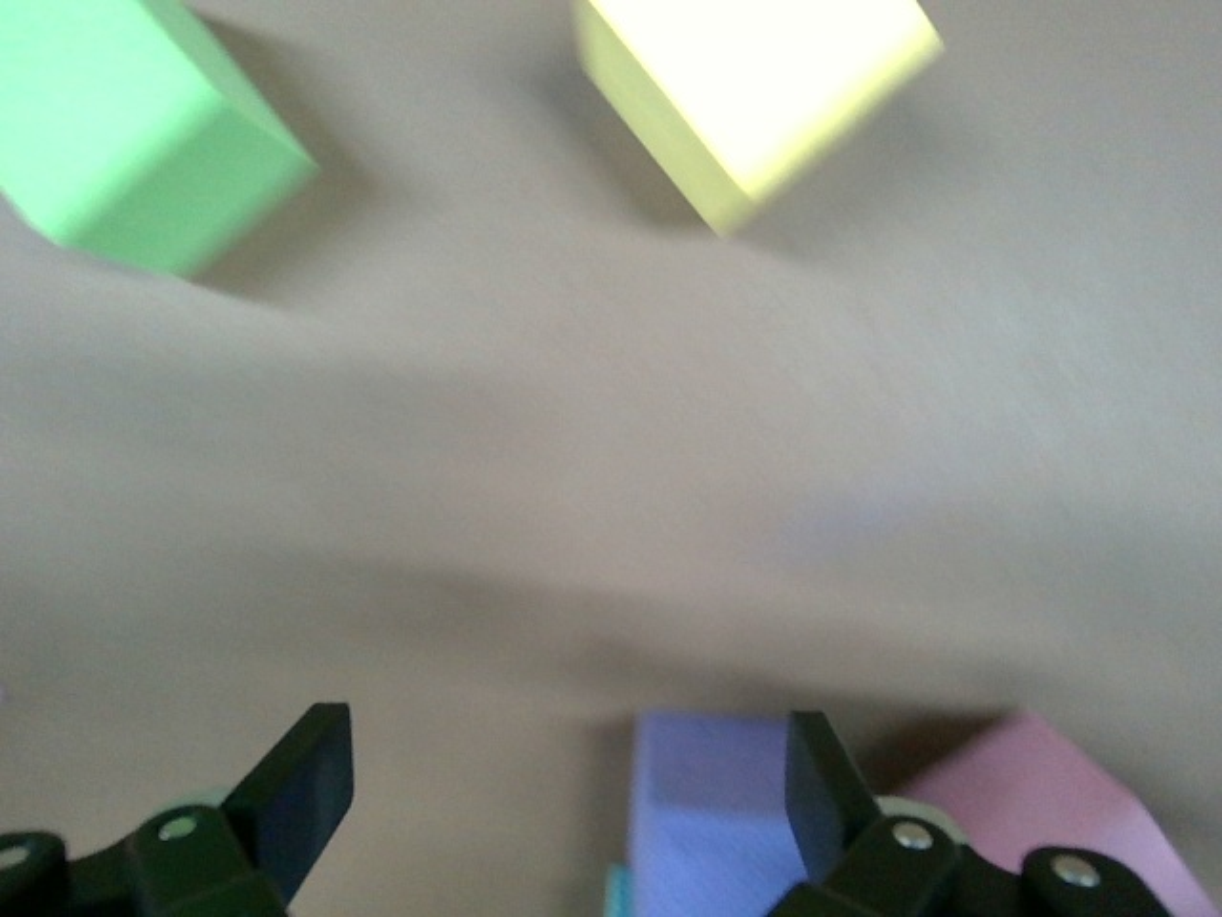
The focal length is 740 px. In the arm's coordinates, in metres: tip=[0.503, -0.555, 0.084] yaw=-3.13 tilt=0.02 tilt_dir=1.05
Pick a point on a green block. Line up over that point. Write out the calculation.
Green block: at (146, 153)
Going straight down, the gripper lands at: (590, 620)
Error right in the picture ≈ -0.106 m
Error up in the picture ≈ 0.140 m
Picture right, in the arm's axes = (cos(yaw), sin(yaw)) = (cos(-3.13), sin(-3.13)) = (-1.000, -0.012)
Picture up, in the arm's axes = (-sin(yaw), cos(yaw)) = (0.012, -1.000)
Move = error right * picture right + error up * picture up = -0.106 * (-1.000, -0.012) + 0.140 * (0.012, -1.000) = (0.108, -0.139) m
Goal = tip + move = (0.503, -0.555) + (0.108, -0.139) = (0.611, -0.694) m
Length of the move = sqrt(0.108^2 + (-0.139)^2) = 0.176 m
Lined up before moving (within 0.02 m)? 0.176 >= 0.02, so no
